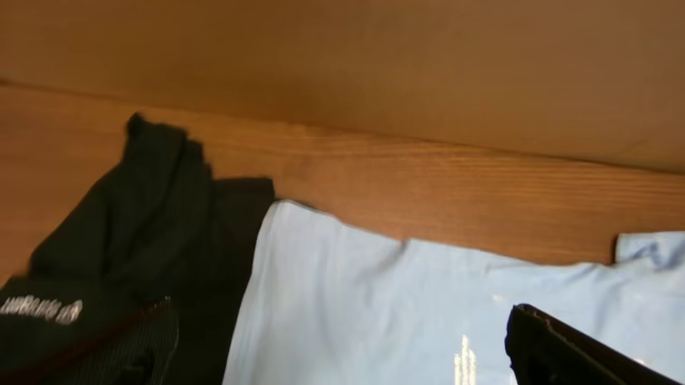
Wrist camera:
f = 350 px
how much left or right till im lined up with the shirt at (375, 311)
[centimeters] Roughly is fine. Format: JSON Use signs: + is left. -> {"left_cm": -4}
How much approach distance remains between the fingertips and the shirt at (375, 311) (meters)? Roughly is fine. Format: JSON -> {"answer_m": 0.22}
